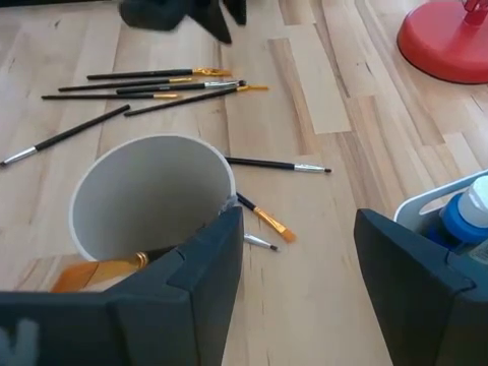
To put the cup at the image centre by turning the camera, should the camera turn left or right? Left
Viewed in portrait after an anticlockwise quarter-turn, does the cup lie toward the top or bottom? Bottom
